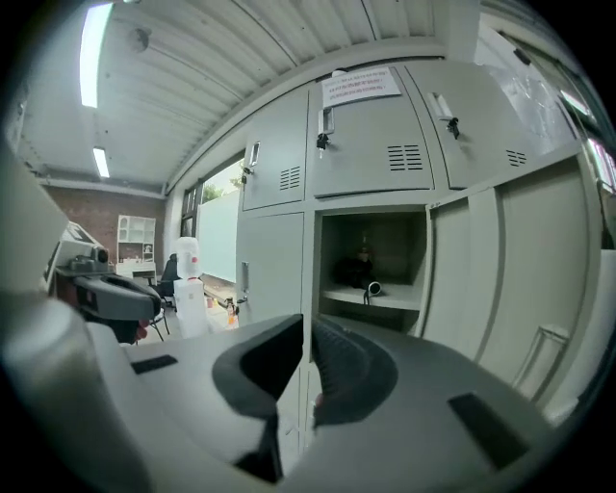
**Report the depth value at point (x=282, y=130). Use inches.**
Point (x=282, y=130) sits about 16.2 inches away.

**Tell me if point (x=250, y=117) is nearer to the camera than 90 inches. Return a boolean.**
True

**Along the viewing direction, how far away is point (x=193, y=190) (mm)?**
The depth is 2628 millimetres.

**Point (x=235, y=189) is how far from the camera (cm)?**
About 192.8 centimetres from the camera.

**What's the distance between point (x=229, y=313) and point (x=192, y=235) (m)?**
approx 1.986 metres

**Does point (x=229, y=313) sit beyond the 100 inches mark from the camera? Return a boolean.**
False

